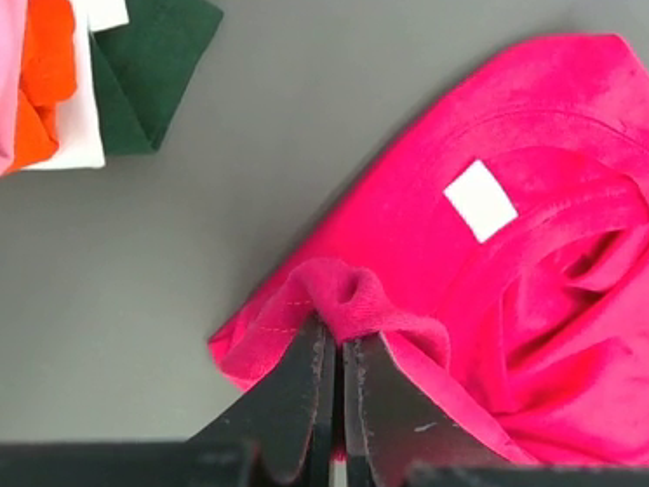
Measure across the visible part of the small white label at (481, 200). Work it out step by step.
Actual size ≈ 2.6 cm
Endpoints: (461, 215), (500, 186)
Apparent size = √((500 - 461)² + (215 - 186)²) = 49 px
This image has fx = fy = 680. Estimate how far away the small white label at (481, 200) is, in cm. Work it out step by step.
Distance from the camera = focal length · actual size / apparent size = 680 · 2.6 / 49 = 36.1 cm
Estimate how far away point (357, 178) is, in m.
0.324
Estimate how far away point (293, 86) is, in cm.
30.1
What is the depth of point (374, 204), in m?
0.323
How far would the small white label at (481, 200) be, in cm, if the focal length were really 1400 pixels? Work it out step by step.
Distance from the camera = focal length · actual size / apparent size = 1400 · 2.6 / 49 = 74.3 cm
